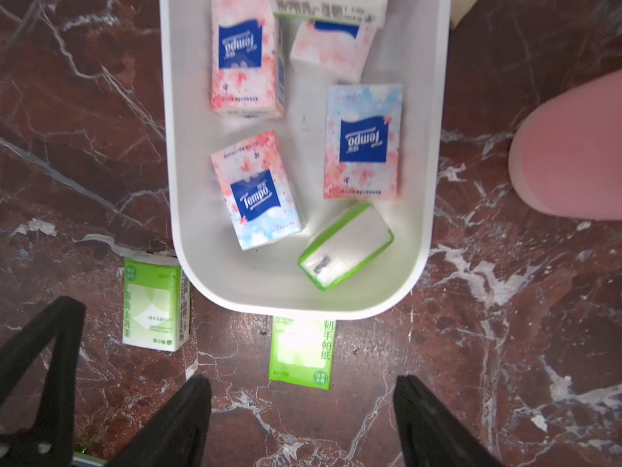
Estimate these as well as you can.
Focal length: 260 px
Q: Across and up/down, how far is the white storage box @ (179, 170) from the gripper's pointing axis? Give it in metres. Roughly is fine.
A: left by 0.08 m, up by 0.05 m
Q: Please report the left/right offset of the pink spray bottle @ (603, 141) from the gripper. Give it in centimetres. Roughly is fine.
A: right by 15 cm
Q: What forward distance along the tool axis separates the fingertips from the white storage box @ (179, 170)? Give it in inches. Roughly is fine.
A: 4 in
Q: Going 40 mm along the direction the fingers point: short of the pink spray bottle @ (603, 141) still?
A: yes
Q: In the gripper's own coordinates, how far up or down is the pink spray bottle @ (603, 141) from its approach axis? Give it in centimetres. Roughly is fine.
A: up by 7 cm
